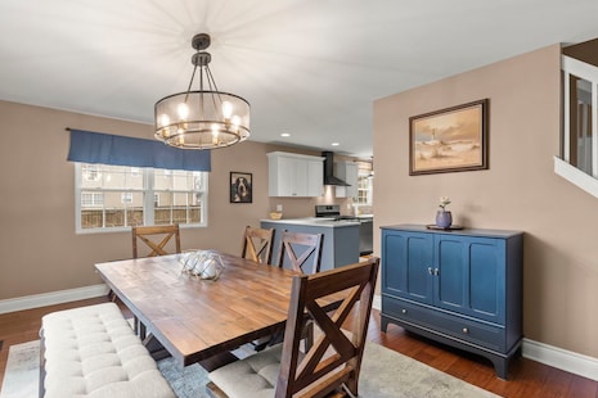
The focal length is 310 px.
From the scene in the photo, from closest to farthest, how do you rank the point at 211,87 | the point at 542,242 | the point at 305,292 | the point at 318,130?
the point at 305,292 < the point at 542,242 < the point at 211,87 < the point at 318,130

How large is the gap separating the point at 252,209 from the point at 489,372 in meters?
4.18

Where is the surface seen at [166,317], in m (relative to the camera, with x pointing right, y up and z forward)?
(-0.61, -0.55, 1.42)

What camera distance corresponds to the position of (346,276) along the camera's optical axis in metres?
1.11

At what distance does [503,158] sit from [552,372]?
65.5 inches

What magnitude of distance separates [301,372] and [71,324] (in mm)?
1518

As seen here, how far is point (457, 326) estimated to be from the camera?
242cm

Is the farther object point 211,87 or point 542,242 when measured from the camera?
point 211,87

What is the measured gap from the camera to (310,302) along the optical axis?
1024 millimetres

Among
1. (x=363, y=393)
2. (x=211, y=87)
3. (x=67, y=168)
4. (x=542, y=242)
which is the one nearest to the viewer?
(x=363, y=393)

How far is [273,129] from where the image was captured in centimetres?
482

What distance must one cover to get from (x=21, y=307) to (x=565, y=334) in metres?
5.28

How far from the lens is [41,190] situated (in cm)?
366

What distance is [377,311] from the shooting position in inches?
136

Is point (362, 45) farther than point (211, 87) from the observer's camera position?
No

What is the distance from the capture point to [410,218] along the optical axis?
3.24 metres

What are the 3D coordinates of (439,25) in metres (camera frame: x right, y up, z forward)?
(0.93, 1.15, 2.07)

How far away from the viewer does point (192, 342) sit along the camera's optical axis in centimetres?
119

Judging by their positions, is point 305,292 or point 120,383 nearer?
point 305,292

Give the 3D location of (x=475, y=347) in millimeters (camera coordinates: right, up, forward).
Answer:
(1323, -1119, 2312)

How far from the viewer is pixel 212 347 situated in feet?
3.78

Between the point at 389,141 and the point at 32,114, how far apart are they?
4115 mm

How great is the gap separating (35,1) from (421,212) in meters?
3.33
